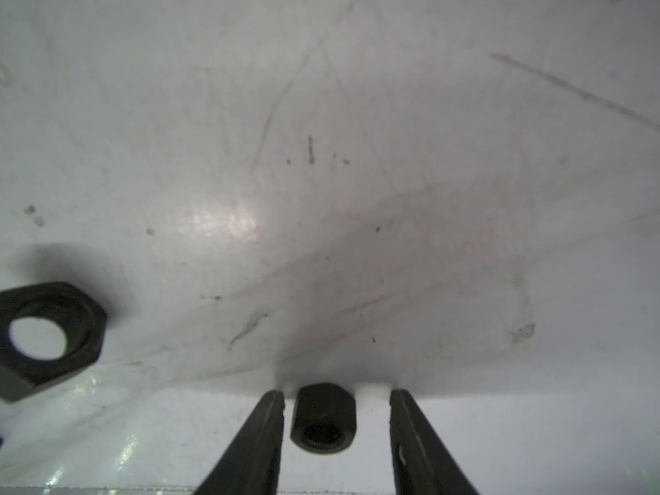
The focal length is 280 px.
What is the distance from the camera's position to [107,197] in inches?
2.64

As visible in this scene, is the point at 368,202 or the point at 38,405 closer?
the point at 368,202

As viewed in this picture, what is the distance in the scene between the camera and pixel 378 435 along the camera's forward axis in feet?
0.360

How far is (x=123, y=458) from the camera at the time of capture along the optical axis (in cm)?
12.5

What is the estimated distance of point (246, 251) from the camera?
0.238 feet

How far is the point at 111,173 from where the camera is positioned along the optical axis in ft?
0.211

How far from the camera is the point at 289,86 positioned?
55 mm

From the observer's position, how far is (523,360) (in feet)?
0.287

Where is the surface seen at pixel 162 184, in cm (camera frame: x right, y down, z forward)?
(-3.9, -1.4, 6.5)

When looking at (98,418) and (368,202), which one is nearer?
(368,202)

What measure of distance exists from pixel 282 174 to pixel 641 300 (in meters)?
0.103

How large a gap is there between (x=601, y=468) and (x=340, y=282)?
0.145 meters

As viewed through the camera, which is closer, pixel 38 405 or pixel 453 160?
pixel 453 160

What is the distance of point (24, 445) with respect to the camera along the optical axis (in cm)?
12.2

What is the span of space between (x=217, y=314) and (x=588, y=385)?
0.125 m

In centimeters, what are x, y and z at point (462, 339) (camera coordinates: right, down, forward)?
(4.1, 2.7, 8.4)

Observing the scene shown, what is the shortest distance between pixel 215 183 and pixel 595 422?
0.152 metres

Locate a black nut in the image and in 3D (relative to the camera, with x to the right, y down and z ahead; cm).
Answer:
(323, 422), at (-0.2, 5.4, 9.2)
